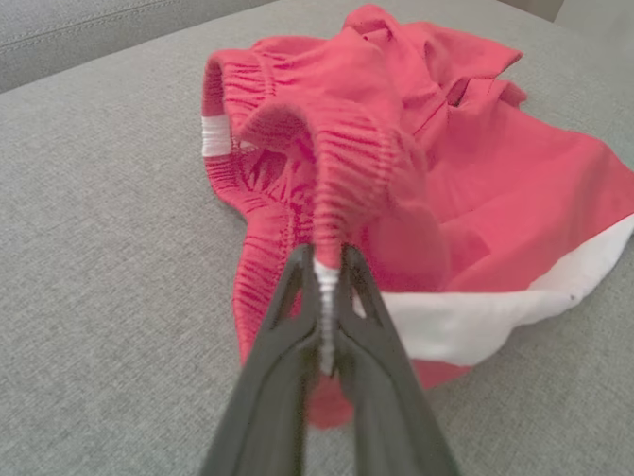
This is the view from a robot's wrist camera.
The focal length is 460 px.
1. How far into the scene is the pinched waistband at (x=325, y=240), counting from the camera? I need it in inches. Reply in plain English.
The depth is 4 in.
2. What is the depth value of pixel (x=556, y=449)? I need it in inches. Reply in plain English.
Its depth is about 7 in.
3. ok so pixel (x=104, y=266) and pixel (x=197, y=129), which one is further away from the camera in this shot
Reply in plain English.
Looks like pixel (x=197, y=129).
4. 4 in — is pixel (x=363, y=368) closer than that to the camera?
yes
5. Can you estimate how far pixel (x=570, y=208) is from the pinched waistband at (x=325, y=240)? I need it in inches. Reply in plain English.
About 7 in apart.
